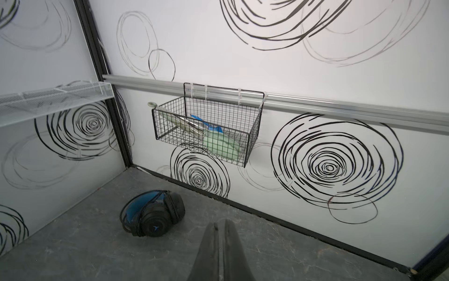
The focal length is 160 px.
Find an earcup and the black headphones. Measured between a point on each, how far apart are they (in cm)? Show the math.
Earcup: at (156, 223), depth ≈ 49.2 cm
Black headphones: at (156, 210), depth ≈ 49.7 cm
Offset across the image ≈ 3.8 cm
Depth offset = 49.7 - 49.2 = 0.5 cm
Straight-line distance = √(offset across the image² + depth offset²) = √(3.8² + 0.5²) = 3.8 cm
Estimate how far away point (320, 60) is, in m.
0.373
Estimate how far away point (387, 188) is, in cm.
42.7
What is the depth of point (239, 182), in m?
0.639
